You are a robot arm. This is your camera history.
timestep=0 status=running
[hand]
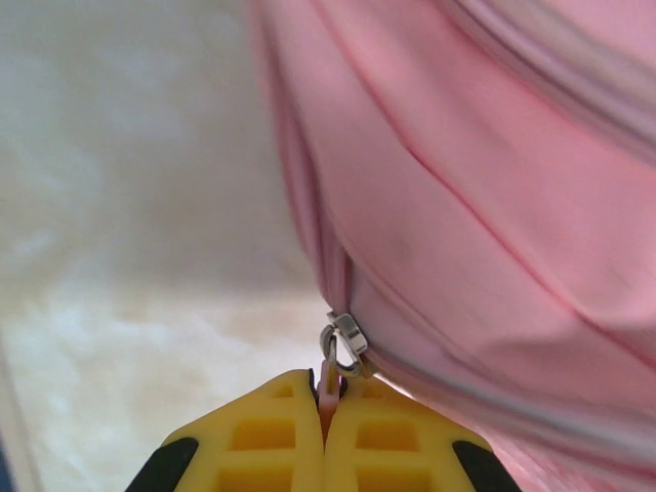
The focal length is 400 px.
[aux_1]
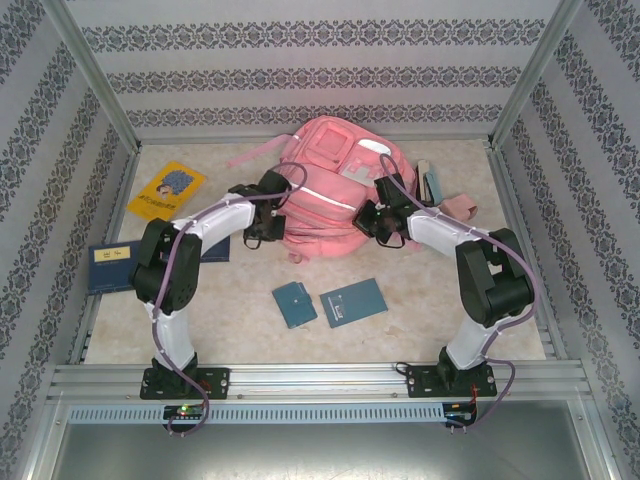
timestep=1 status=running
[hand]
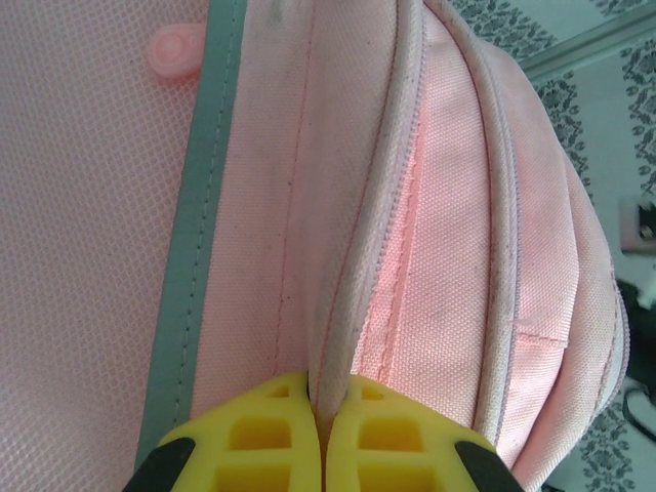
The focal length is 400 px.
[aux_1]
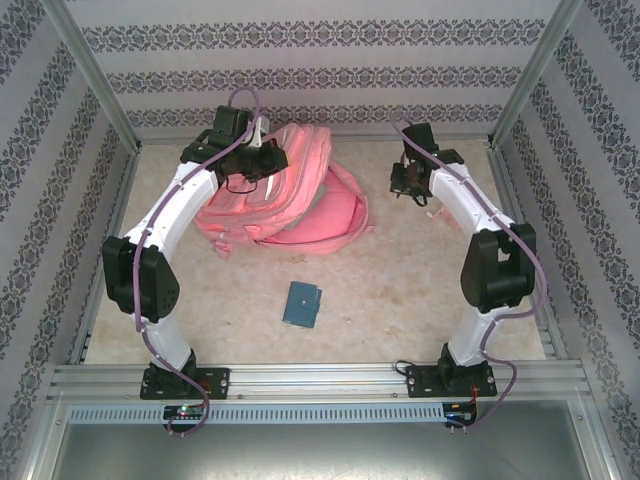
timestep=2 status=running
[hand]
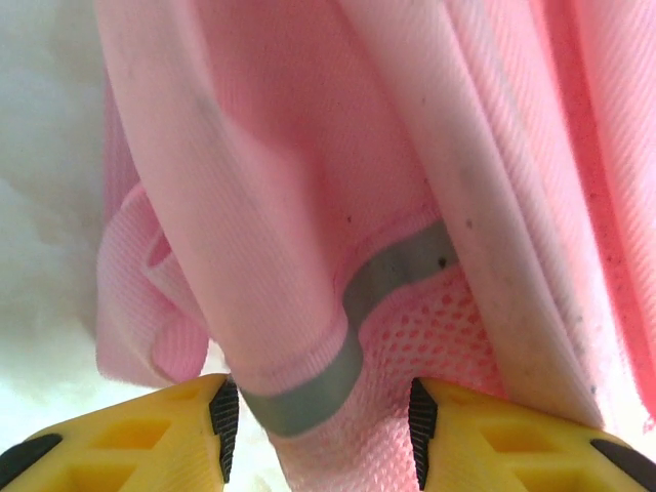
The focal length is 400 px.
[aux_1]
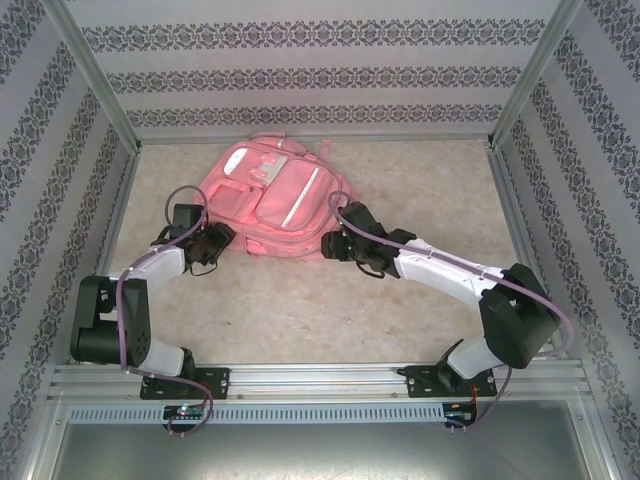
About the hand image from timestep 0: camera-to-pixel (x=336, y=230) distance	4.6 inches.
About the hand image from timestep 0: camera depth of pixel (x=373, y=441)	2.8 inches.
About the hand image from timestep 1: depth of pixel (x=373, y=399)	3.1 inches.
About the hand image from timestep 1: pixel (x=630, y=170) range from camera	23.7 inches.
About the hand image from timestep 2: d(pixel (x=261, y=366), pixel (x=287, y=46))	2.3 inches.
